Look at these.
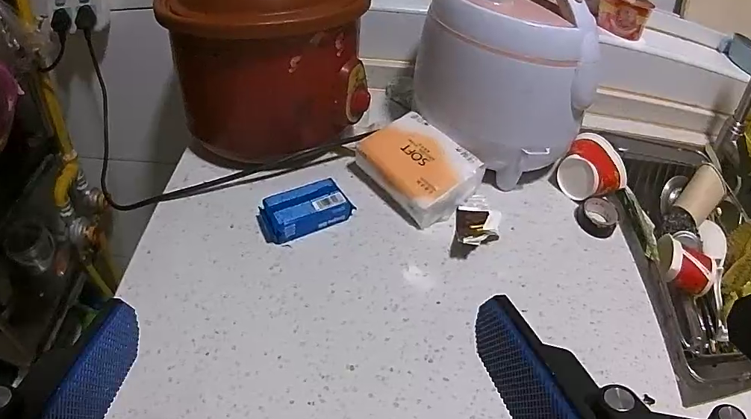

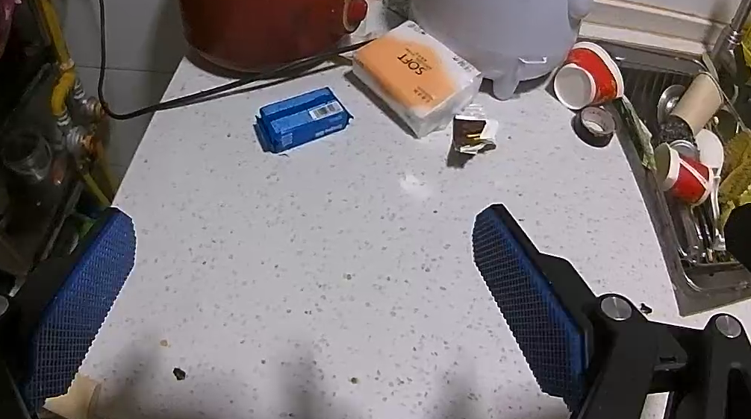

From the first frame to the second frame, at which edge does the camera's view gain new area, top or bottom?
bottom
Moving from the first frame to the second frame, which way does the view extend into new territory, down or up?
down
